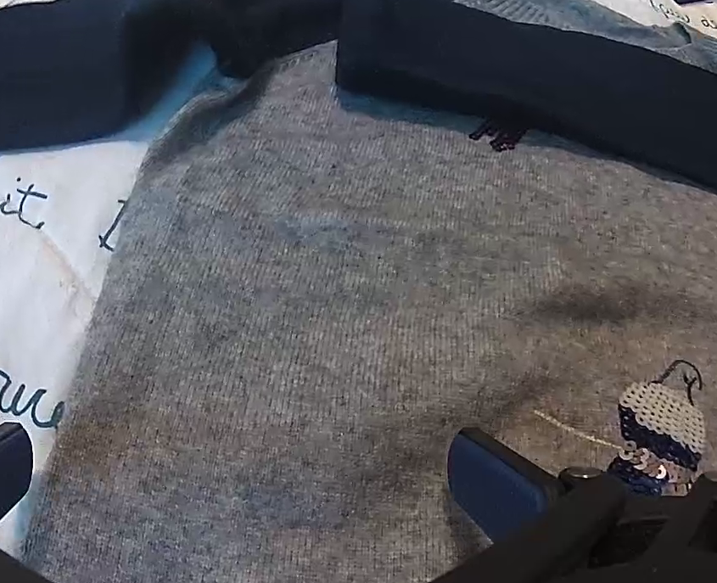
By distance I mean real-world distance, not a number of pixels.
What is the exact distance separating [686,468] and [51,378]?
202 mm

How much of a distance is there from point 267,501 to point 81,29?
21.9cm

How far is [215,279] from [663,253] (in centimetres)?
18.2

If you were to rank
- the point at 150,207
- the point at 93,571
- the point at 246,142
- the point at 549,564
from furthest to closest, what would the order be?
the point at 246,142 > the point at 150,207 > the point at 93,571 > the point at 549,564

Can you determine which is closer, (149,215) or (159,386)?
(159,386)

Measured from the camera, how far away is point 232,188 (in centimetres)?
22.1

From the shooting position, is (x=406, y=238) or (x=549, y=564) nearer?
(x=549, y=564)

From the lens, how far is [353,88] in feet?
0.89

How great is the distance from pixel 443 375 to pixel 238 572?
3.28 inches

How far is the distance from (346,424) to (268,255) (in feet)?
0.21

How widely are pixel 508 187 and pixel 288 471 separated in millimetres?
148

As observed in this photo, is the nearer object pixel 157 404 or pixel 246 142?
pixel 157 404

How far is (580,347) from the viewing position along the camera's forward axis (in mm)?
206

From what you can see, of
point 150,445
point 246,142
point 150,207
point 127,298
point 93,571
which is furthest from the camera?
point 246,142

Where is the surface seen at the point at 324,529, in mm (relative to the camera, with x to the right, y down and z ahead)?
(-7, 62, 156)

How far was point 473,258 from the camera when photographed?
0.723 ft

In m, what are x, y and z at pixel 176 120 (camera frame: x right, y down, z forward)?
(-0.070, -0.067, 0.232)

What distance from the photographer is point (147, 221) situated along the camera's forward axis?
0.20m

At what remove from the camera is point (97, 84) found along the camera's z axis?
0.757ft

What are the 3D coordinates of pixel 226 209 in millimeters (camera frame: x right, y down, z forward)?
(-45, -29, 214)

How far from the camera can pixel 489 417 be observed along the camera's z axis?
0.18m

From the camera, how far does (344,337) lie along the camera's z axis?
19.3cm

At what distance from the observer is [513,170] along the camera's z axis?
10.13 inches
